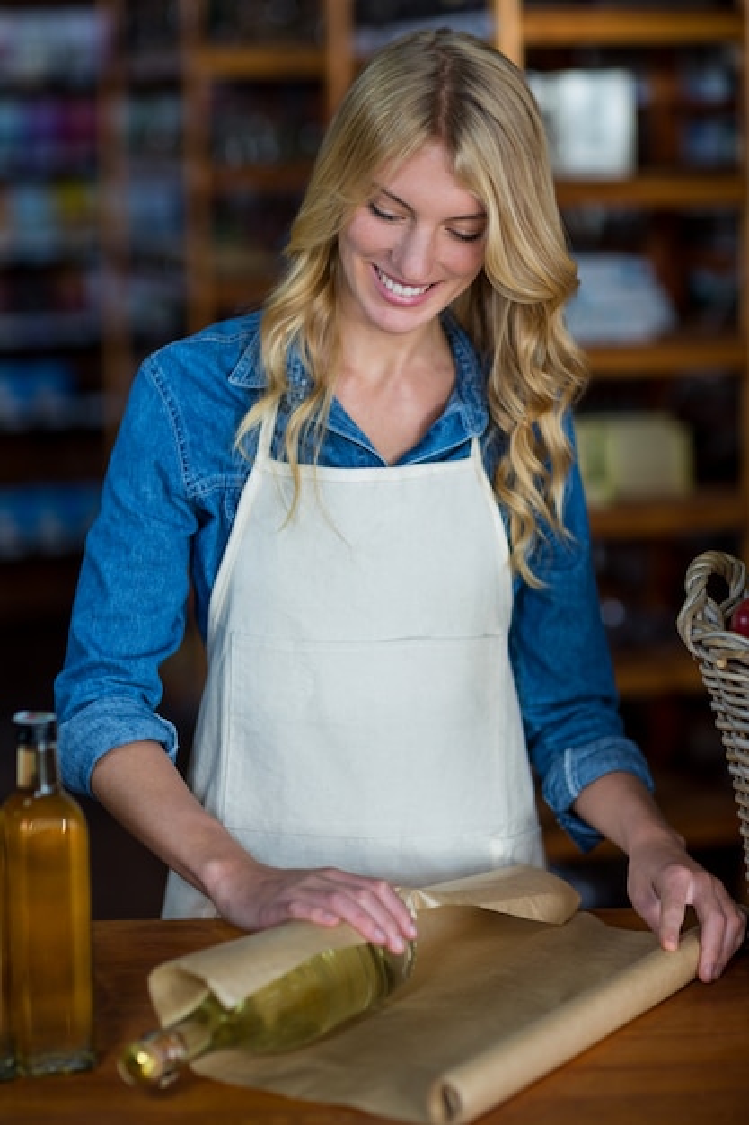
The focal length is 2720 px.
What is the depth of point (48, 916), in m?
1.96
